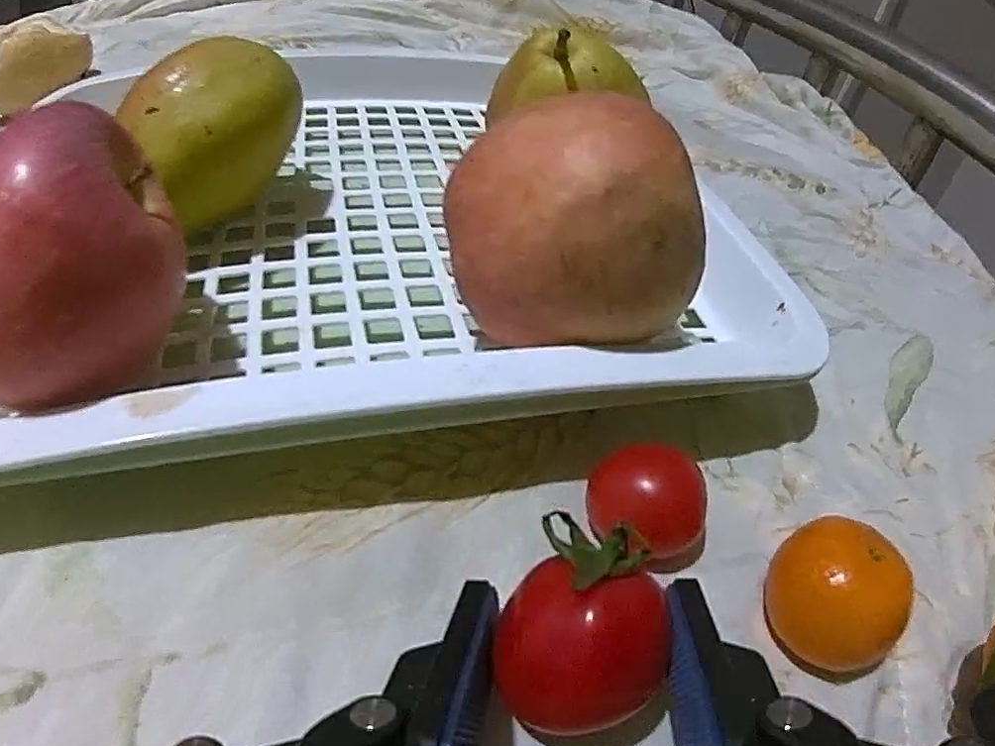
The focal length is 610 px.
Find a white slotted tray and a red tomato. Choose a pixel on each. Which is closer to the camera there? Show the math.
White slotted tray: at (325, 320), depth ≈ 16.9 cm
Red tomato: at (649, 490), depth ≈ 14.5 cm
Depths: 14.5 < 16.9
Answer: red tomato
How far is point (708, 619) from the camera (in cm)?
10.5
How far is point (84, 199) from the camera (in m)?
0.086
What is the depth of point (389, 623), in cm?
12.5
